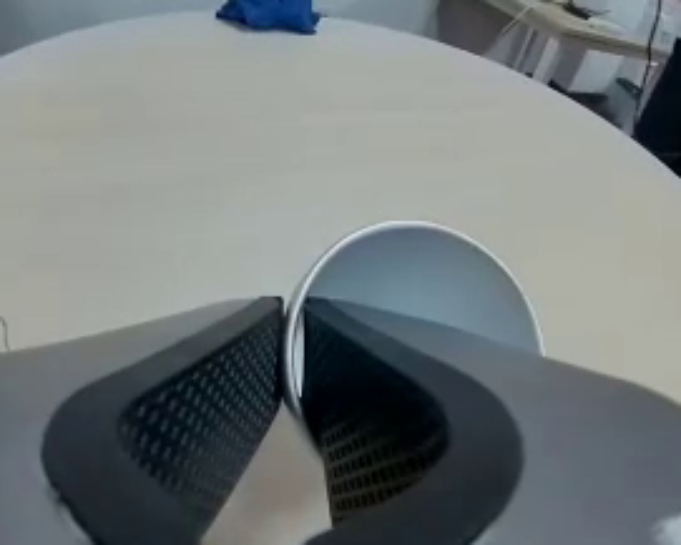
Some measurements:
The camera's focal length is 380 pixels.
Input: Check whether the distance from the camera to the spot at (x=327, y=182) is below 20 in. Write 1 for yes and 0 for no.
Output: 1
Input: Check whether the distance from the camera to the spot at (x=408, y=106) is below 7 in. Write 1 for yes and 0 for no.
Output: 0
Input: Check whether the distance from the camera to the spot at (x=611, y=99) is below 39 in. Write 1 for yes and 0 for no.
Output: 0
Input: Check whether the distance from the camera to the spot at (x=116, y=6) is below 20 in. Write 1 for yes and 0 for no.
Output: 0
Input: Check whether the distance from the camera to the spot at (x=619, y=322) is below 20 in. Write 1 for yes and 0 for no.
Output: 1
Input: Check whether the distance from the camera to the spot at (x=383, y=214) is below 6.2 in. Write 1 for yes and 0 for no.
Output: 0
